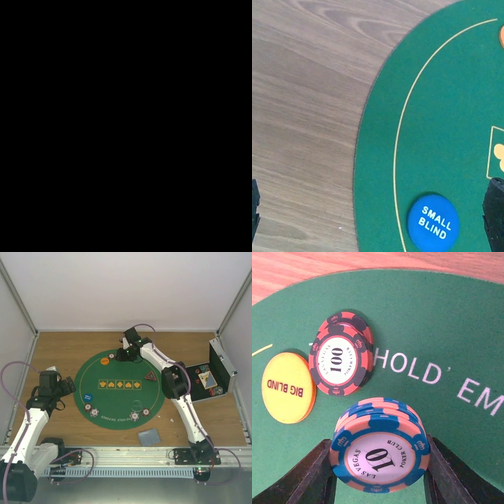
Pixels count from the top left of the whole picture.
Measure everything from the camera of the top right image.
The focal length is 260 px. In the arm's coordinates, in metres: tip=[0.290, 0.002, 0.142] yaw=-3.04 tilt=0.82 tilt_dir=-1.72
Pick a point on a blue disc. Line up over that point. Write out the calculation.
Blue disc: pixel (433, 224)
Going straight down, the gripper lands at: (330, 196)
Gap right in the image ≈ 0.089 m
Gap up in the image ≈ -0.023 m
Image right, in the arm's axes = (cos(yaw), sin(yaw)) = (cos(-3.04), sin(-3.04)) = (-0.995, -0.101)
Image up, in the arm's axes = (-sin(yaw), cos(yaw)) = (0.101, -0.995)
Move = gap right × image right + gap up × image up = 0.089 × (-0.995, -0.101) + (-0.023) × (0.101, -0.995) = (-0.091, 0.014) m
New position = tip + move = (0.290, 0.002) + (-0.091, 0.014) = (0.199, 0.016) m
Length of the move = √((-0.091)² + 0.014²) = 0.092 m
Lined up already (within 0.02 m)? 0.092 ≥ 0.02, so no
